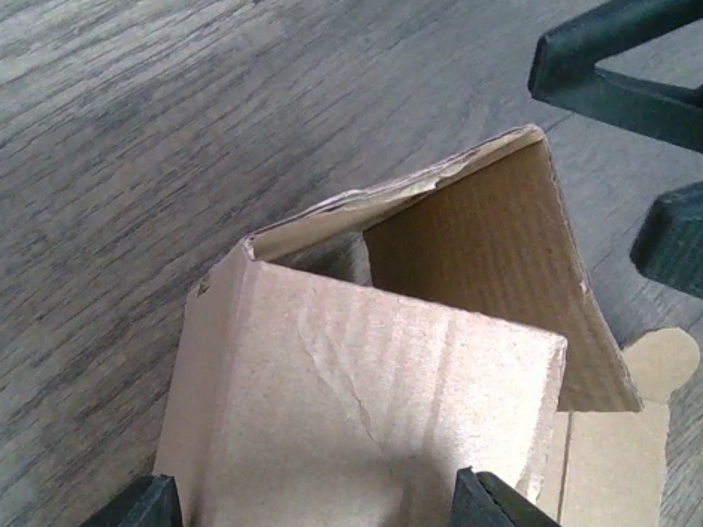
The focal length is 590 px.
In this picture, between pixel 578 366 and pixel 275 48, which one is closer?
pixel 578 366

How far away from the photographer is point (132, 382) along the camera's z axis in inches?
6.84

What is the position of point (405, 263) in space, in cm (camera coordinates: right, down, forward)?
(1.6, 0.0, 17.4)

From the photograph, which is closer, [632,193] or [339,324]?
[339,324]

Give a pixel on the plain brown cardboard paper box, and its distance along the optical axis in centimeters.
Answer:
(369, 379), 9.1 centimeters

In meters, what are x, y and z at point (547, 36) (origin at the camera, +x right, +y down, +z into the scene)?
(0.044, -0.051, 0.138)

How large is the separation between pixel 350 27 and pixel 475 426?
171mm

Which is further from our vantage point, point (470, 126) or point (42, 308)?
point (470, 126)

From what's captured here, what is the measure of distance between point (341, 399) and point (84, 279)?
0.116 meters

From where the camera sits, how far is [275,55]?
208 millimetres

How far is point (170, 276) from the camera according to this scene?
0.183m

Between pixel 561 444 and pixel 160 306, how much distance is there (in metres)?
0.170

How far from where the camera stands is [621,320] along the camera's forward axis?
264 millimetres

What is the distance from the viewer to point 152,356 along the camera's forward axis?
0.178 metres

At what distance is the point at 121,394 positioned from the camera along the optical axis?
0.564ft

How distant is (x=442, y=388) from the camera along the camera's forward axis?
0.095 m

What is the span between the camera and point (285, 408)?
8.6 cm
